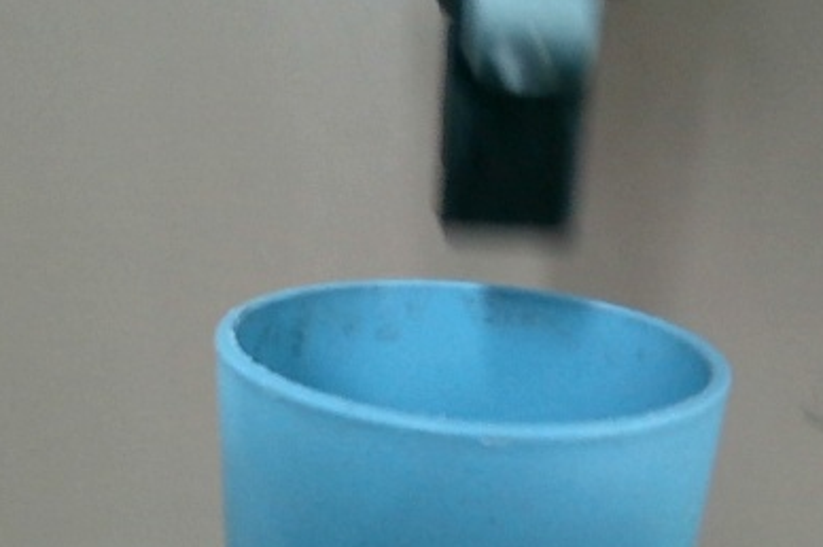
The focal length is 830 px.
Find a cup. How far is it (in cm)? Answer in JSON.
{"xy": [469, 465], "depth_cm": 9.2}
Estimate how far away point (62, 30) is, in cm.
43.0
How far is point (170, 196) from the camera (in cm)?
44.5
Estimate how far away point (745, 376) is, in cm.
46.6
